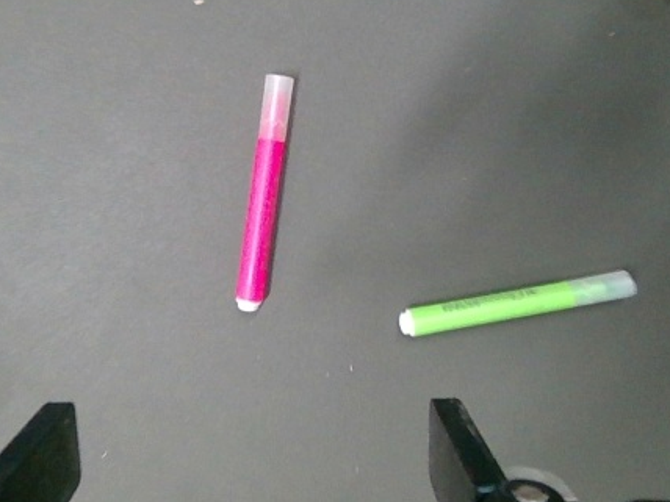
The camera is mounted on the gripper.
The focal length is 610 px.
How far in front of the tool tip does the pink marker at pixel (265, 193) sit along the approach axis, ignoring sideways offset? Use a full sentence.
The fingertips would come level with the pink marker at pixel (265, 193) after a forward move of 0.182 m.

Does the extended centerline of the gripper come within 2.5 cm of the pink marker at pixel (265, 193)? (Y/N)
N

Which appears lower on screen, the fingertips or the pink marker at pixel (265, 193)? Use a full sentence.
The fingertips are lower in the image.

